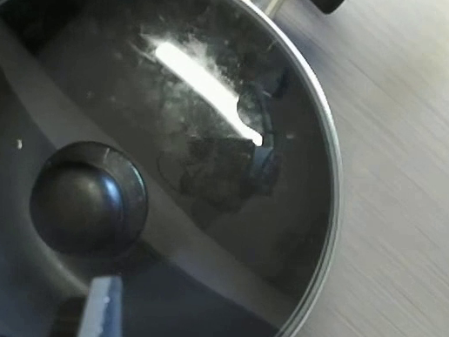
If I push the lid from its left side, will it move toward the centre or away from the centre of the photo? Toward the centre
If this image were displayed mirrored, would the round black knob show up on the left or right half? Right
Where would the lid land, top or bottom, once the image is given a quarter-turn clockwise? Top
